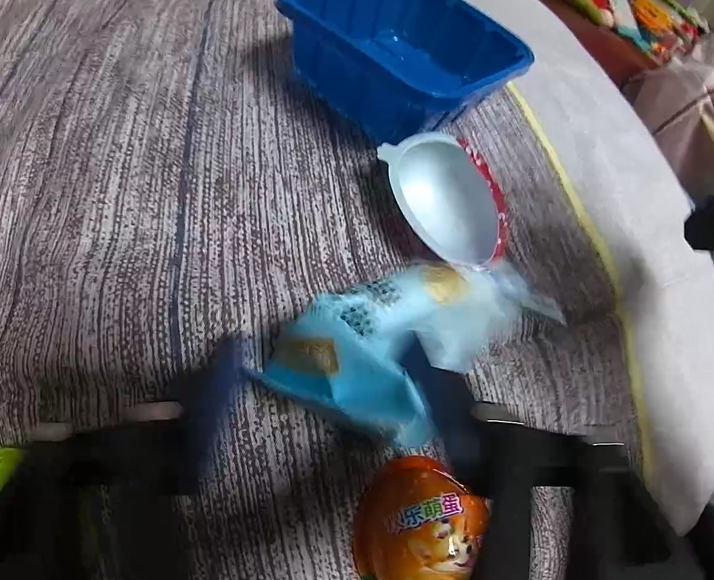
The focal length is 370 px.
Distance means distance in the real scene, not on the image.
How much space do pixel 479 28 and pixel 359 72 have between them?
0.131m

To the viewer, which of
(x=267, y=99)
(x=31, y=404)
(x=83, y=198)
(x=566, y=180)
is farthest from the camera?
(x=566, y=180)

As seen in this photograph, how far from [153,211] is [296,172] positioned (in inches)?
2.81

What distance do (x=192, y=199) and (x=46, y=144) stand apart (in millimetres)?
105

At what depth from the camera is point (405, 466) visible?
0.406 ft

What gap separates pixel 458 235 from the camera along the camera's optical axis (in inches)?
6.38

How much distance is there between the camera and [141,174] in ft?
0.495

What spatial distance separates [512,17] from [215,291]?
46.3 centimetres

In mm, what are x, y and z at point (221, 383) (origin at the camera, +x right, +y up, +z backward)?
(-35, -25, -91)

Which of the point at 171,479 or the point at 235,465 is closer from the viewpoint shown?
the point at 171,479

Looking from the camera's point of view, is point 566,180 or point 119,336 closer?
point 119,336

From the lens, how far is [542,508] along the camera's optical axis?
137mm

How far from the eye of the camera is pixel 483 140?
222mm

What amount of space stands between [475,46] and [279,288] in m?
0.222

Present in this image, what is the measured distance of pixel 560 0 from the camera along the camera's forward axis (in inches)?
25.69

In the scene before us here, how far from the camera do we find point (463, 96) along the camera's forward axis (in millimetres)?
147

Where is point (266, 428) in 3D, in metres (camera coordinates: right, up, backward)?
(-0.031, -0.050, -0.125)

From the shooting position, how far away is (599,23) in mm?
636

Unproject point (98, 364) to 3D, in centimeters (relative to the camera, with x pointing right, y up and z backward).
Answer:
(-9.4, -3.1, -11.2)

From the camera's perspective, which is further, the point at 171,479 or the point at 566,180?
the point at 566,180

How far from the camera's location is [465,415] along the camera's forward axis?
0.265ft

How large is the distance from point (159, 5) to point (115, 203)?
0.668ft

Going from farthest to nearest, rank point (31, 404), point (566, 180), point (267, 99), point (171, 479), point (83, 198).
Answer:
point (566, 180) → point (267, 99) → point (83, 198) → point (31, 404) → point (171, 479)
